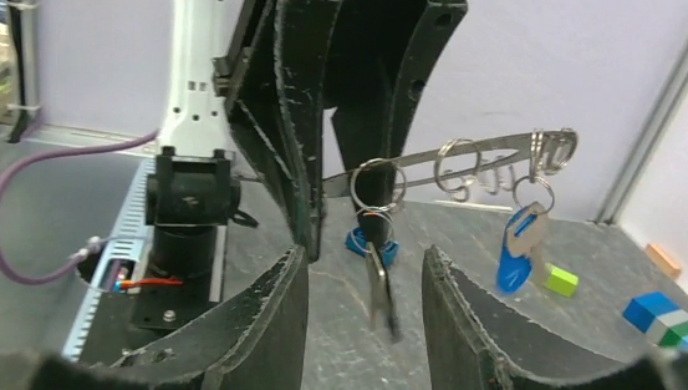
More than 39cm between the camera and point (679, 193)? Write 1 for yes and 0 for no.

1

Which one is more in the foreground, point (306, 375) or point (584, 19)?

point (306, 375)

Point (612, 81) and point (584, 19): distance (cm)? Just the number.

13.2

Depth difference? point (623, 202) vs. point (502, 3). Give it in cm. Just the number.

19.9

